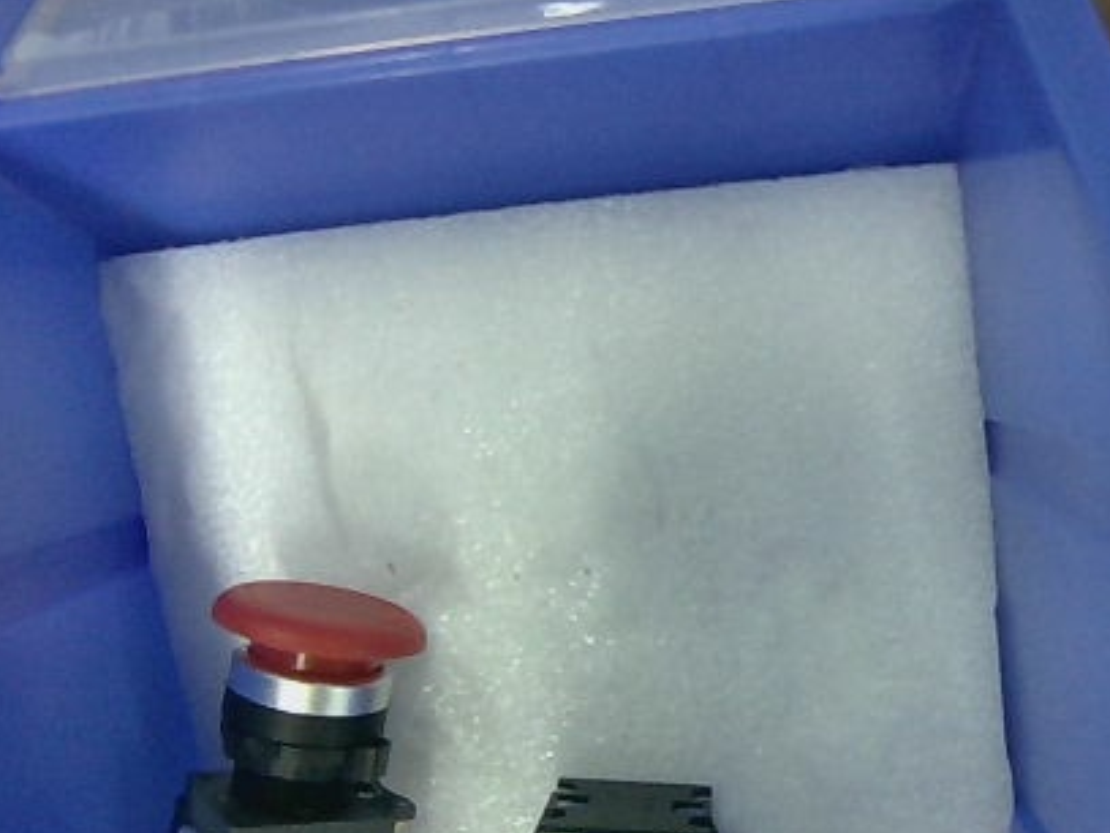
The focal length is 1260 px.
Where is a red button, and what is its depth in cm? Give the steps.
Pixel: (311, 630)
Edge pixels: (214, 618), (421, 647)
Apparent size = sqrt((421 - 214)^2 + (647 - 618)^2) = 209 px
Actual size ≈ 3.6 cm
Depth = focal length * actual size / apparent size = 1260 * 3.6 / 209 = 21.7 cm
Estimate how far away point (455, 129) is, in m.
0.220
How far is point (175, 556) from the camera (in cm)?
25.3
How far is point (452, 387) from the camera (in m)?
0.247
